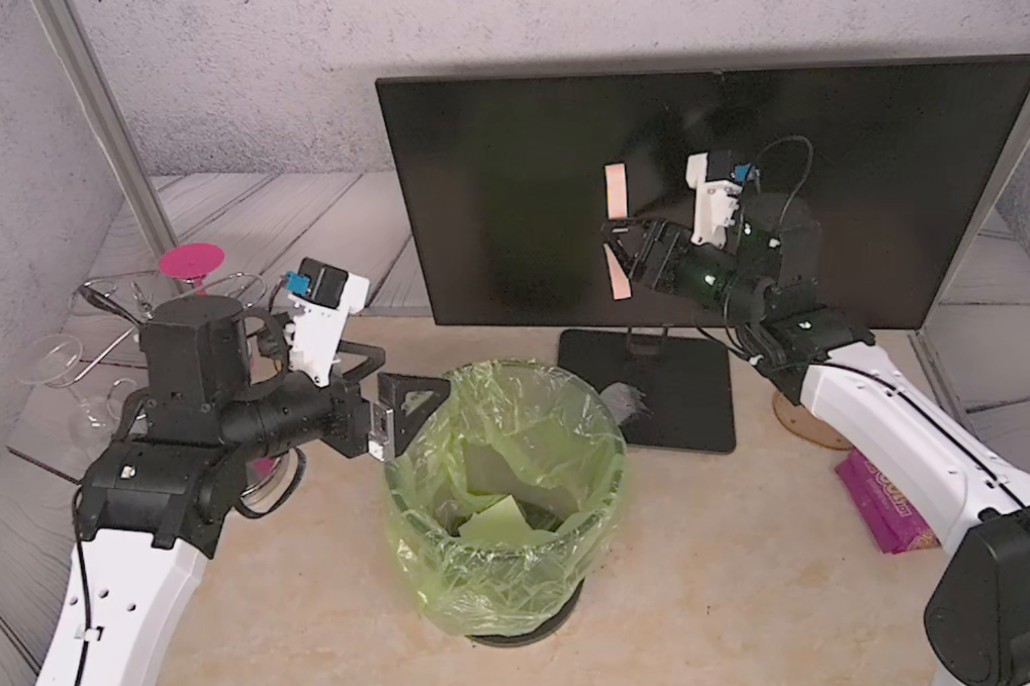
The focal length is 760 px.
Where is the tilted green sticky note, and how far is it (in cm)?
(502, 522), 90.9 cm
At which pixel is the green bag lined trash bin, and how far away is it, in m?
(500, 496), 0.917 m
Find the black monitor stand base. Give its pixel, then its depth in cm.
(682, 383), 112.2 cm
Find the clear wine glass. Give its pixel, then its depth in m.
(54, 360), 0.803 m
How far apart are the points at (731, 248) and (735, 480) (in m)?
0.459
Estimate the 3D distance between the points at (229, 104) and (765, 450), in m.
0.859
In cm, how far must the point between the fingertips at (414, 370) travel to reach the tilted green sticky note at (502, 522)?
30.6
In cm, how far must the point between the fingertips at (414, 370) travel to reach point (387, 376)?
9.6
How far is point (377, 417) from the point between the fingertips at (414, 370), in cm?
9.7
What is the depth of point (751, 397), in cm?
110.7
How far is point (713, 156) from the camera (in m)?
0.730
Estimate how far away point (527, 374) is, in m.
0.816
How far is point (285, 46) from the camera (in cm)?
94.2
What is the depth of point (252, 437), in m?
0.551
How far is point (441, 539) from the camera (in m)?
0.676
